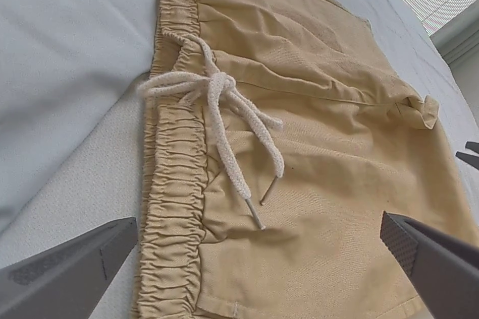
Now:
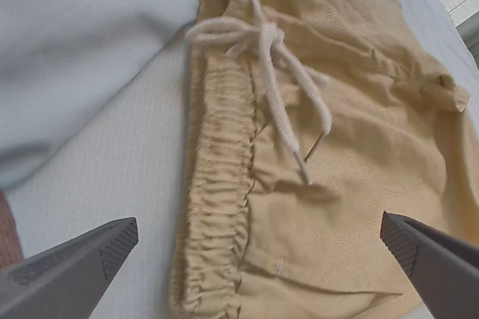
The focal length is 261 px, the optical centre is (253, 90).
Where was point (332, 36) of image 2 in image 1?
[290, 73]
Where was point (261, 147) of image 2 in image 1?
[213, 198]
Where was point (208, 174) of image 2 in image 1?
[159, 228]
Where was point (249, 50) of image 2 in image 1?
[202, 97]
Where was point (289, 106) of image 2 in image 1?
[242, 153]
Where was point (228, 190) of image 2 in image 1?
[179, 243]
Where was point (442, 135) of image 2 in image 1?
[415, 151]
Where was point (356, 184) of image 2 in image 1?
[316, 219]
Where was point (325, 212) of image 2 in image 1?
[283, 251]
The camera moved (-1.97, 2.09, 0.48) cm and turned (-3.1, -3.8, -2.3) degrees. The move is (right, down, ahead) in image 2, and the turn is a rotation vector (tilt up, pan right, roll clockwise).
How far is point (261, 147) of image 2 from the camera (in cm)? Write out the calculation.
Match in image 1: (213, 198)
Lens distortion: too large to triangulate
Estimated depth ≈ 13.8 cm
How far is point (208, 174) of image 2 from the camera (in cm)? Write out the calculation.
Match in image 1: (159, 228)
Lens distortion: too large to triangulate
Estimated depth ≈ 11.5 cm
